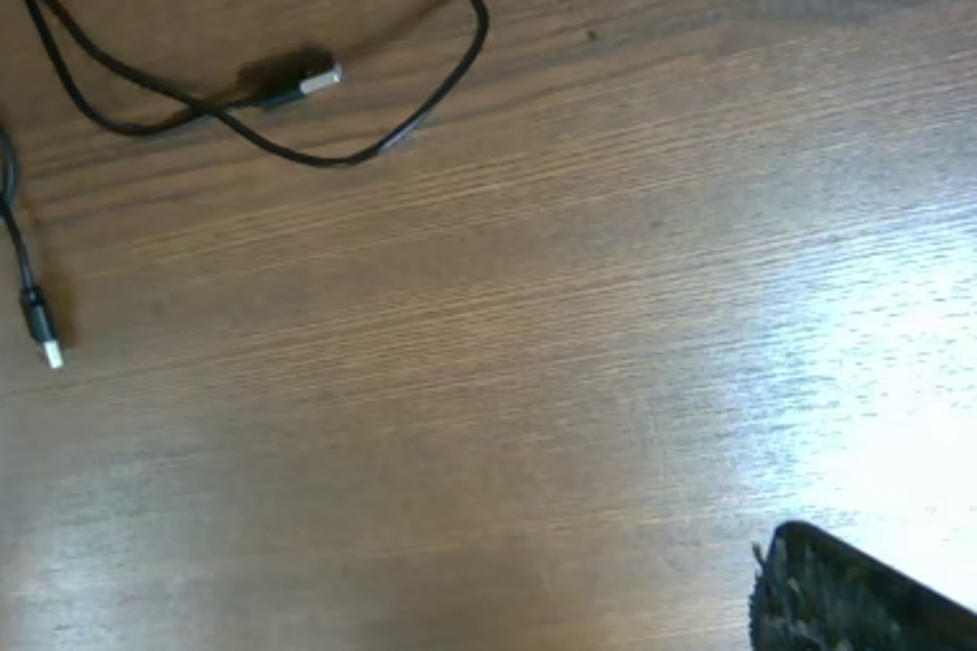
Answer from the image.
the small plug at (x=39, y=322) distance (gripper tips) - 27.8 cm
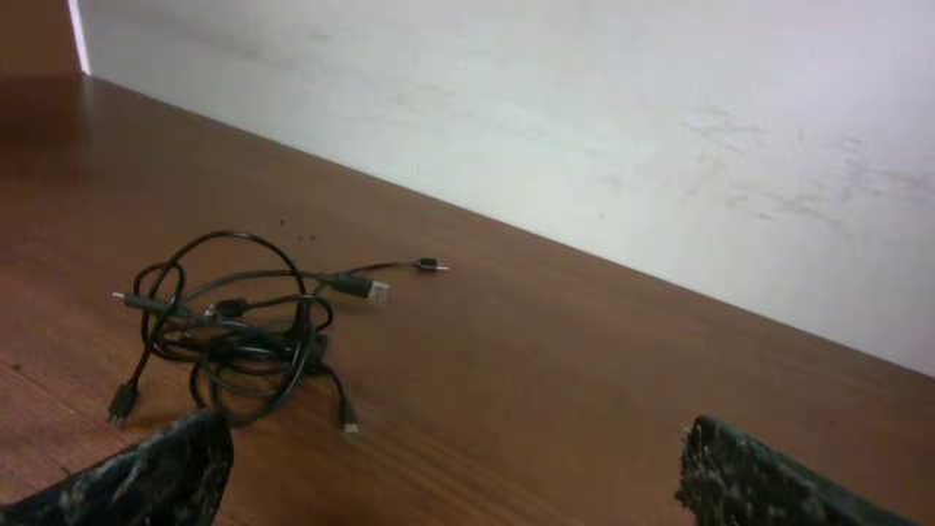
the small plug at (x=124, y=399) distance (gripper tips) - 28.2 cm
